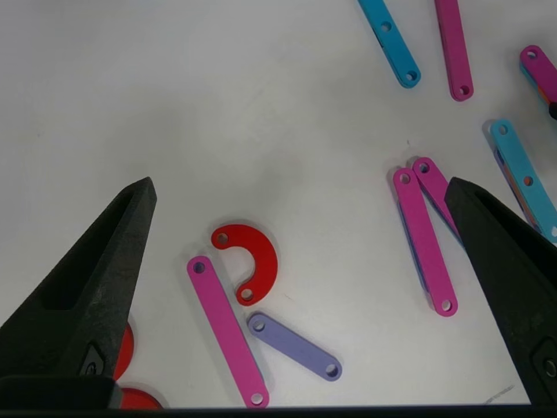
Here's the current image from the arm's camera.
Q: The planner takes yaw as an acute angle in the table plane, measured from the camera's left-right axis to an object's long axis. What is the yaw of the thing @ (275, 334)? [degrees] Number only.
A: 32
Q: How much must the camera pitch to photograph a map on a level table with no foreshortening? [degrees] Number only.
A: 7
